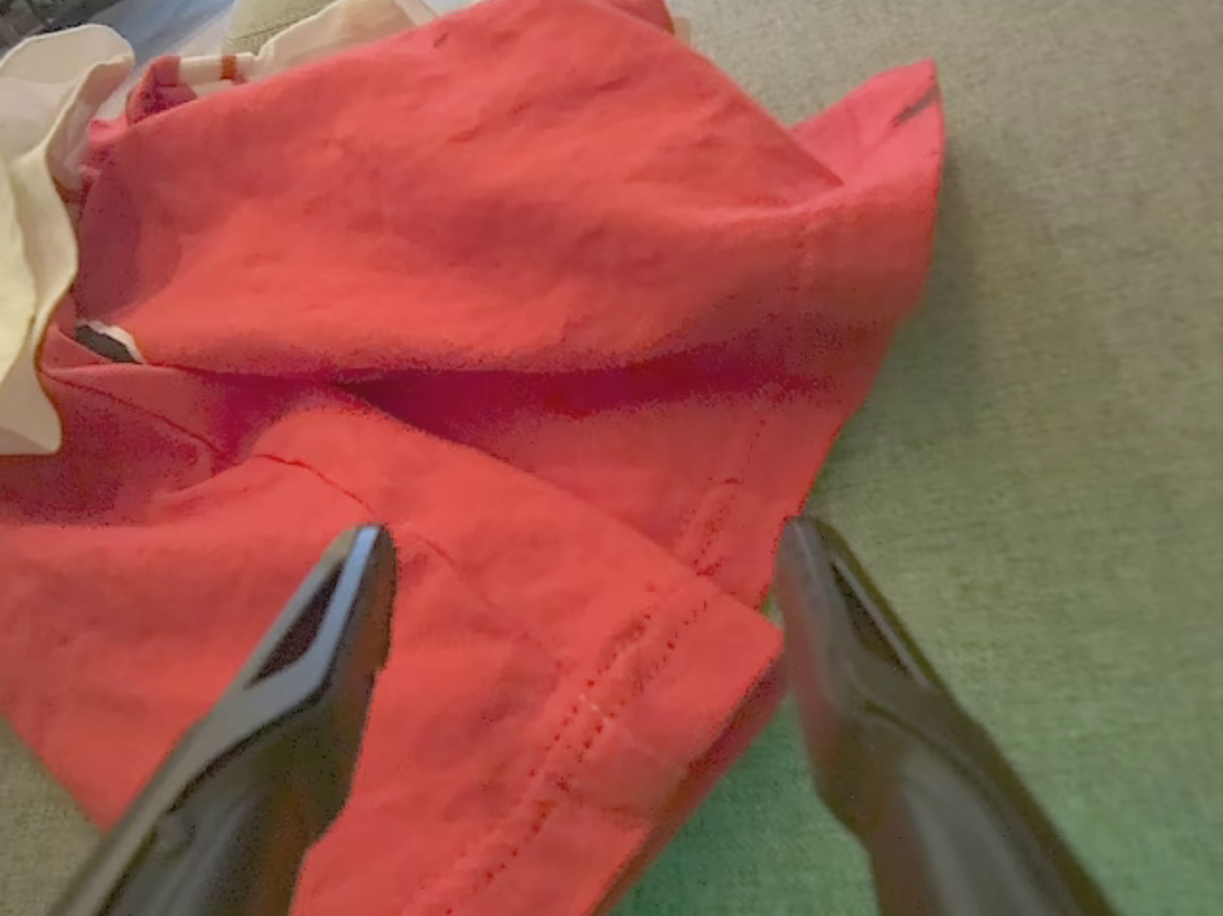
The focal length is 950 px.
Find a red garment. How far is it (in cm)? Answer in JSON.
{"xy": [512, 297], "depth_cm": 16.0}
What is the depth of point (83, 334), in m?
0.199
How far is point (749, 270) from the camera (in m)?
0.133
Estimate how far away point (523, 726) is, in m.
0.124
